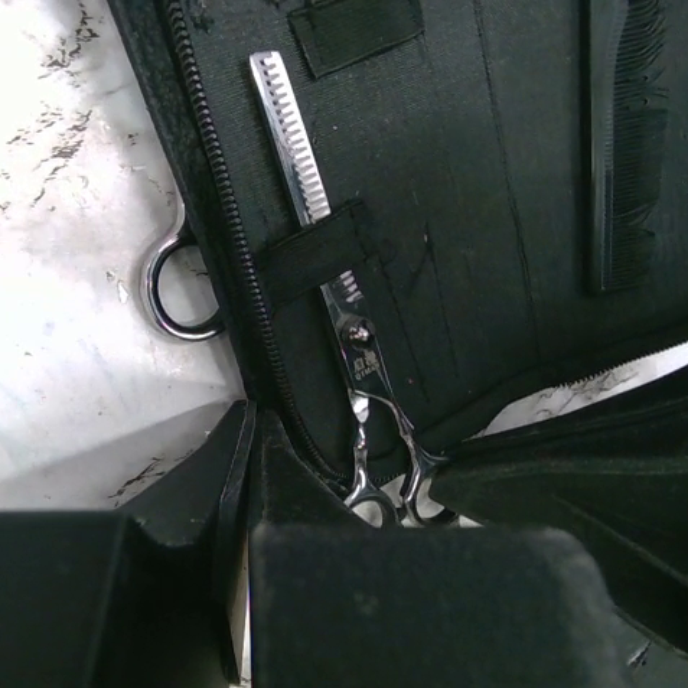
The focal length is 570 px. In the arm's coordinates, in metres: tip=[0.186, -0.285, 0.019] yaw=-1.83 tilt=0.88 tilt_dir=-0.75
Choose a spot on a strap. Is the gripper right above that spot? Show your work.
Strap: at (339, 32)
Going straight down, the gripper lands at: (244, 421)
Gap right in the image ≈ 0.025 m
Gap up in the image ≈ 0.101 m
Image right, in the arm's axes = (cos(yaw), sin(yaw)) = (cos(-1.83), sin(-1.83)) = (-0.256, -0.967)
Image up, in the arm's axes = (-sin(yaw), cos(yaw)) = (0.967, -0.256)
Move = gap right · image right + gap up · image up = 0.025 · (-0.256, -0.967) + 0.101 · (0.967, -0.256) = (0.091, -0.050) m
New position = tip + move = (0.186, -0.285) + (0.091, -0.050) = (0.277, -0.335) m
Length of the move = √(0.091² + (-0.050)²) = 0.104 m
Lined up (within 0.02 m)? 0.104 ≥ 0.02, so no
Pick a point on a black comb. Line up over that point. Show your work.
Black comb: at (628, 114)
Going straight down, the gripper lands at: (244, 421)
Gap right in the image ≈ 0.133 m
Gap up in the image ≈ 0.092 m
Image right, in the arm's axes = (cos(yaw), sin(yaw)) = (cos(-1.83), sin(-1.83)) = (-0.256, -0.967)
Image up, in the arm's axes = (-sin(yaw), cos(yaw)) = (0.967, -0.256)
Move = gap right · image right + gap up · image up = 0.133 · (-0.256, -0.967) + 0.092 · (0.967, -0.256) = (0.055, -0.152) m
New position = tip + move = (0.186, -0.285) + (0.055, -0.152) = (0.241, -0.437) m
Length of the move = √(0.055² + (-0.152)²) = 0.162 m
Already lined up (within 0.02 m)? 0.162 ≥ 0.02, so no
